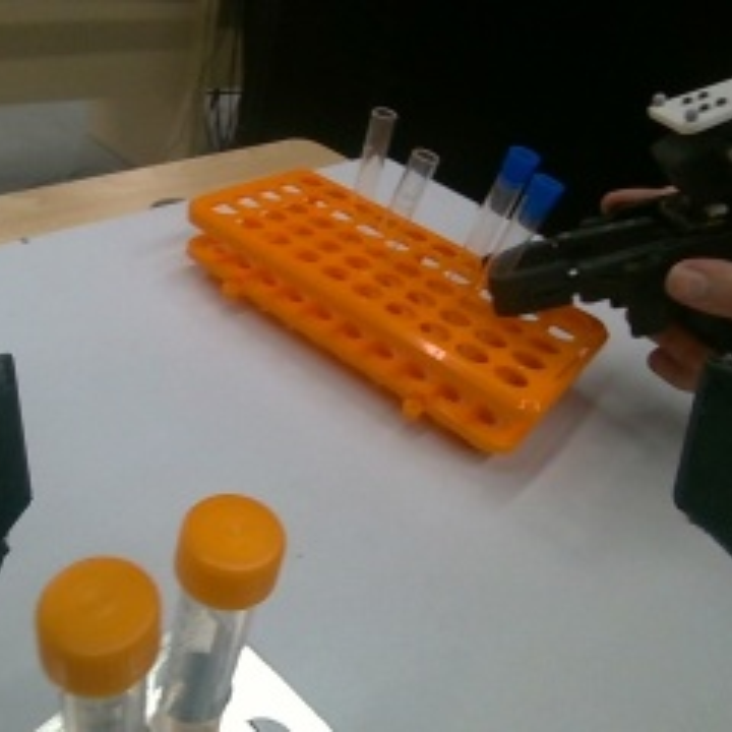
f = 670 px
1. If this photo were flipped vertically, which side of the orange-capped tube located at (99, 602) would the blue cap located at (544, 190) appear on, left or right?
Right.
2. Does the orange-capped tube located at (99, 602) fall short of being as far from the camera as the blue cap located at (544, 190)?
Yes.
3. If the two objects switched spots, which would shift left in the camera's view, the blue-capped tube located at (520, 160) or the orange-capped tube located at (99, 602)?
The blue-capped tube.
